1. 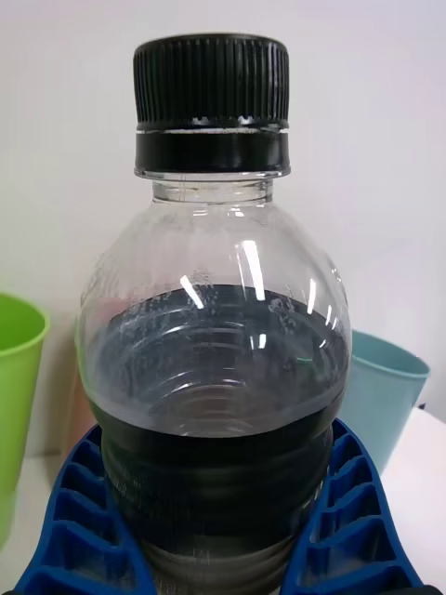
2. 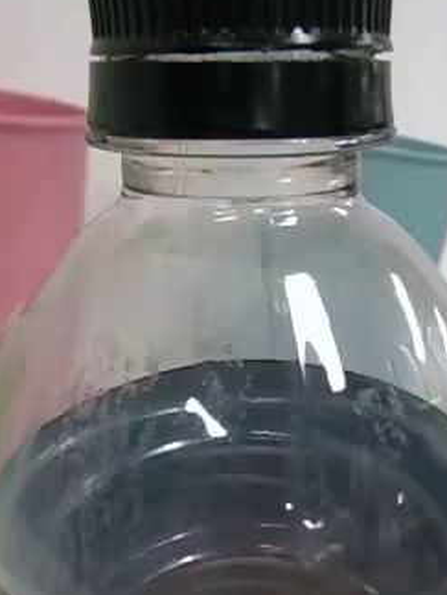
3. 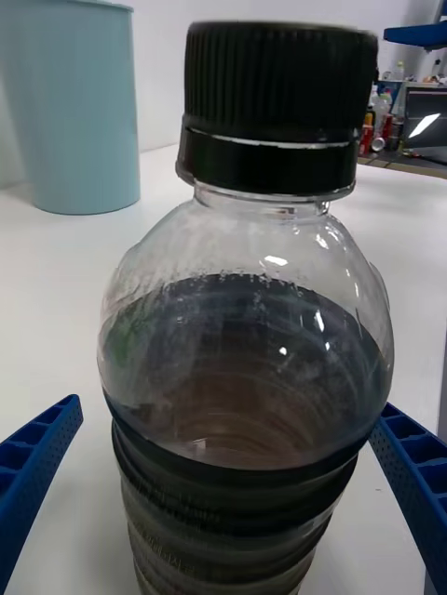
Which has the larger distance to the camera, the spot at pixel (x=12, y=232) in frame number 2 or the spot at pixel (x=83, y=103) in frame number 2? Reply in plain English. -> I think the spot at pixel (x=83, y=103) in frame number 2.
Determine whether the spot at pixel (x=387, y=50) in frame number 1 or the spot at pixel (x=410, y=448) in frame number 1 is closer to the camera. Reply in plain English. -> That's the spot at pixel (x=387, y=50) in frame number 1.
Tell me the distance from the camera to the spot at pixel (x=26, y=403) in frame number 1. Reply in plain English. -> Close to 0.307 m.
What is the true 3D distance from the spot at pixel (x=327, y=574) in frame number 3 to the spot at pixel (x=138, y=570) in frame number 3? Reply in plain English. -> Looks like 0.078 m.
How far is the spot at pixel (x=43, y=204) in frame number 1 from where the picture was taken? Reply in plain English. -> 0.379 m, roughly.
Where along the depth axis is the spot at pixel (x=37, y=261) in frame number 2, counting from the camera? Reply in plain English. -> About 0.399 m from the camera.
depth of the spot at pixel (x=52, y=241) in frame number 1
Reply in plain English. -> The depth is 0.396 m.
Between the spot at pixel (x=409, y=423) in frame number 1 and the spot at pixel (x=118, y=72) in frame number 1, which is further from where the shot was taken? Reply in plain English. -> The spot at pixel (x=409, y=423) in frame number 1 is the more distant one.
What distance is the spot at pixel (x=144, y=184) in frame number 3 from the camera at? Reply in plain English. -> It's 0.591 m away.
